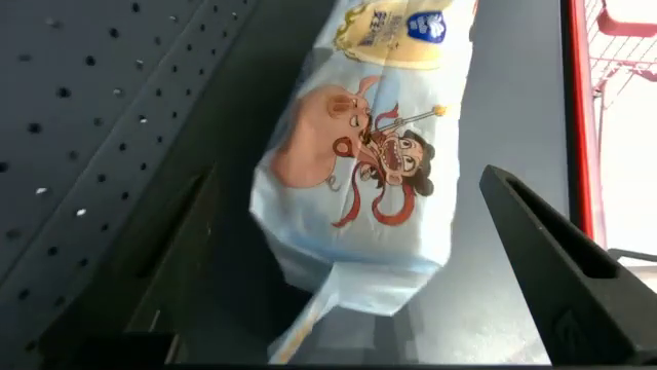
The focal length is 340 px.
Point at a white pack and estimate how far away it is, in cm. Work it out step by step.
Pixel: (354, 191)
Endpoints: (256, 169), (456, 190)
Size in the image = √((456 - 256)² + (190 - 169)²) = 201 px
Real size ≈ 7.3 cm
Depth = focal length × real size / size in the image = 340 × 7.3 / 201 = 12.3 cm
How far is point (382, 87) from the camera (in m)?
0.13
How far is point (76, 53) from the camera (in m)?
0.21
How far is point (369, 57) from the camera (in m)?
0.13
